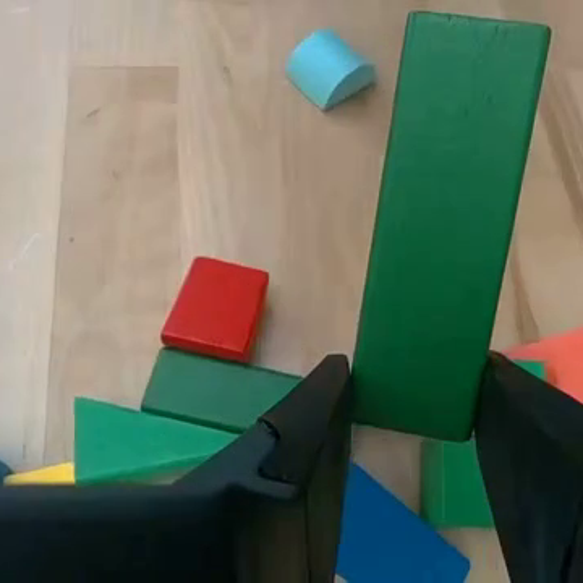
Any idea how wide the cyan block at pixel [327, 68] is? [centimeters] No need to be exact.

4

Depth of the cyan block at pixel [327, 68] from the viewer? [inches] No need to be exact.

10

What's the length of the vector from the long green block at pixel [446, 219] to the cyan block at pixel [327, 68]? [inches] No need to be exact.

7

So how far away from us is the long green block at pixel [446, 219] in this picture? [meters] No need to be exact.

0.09

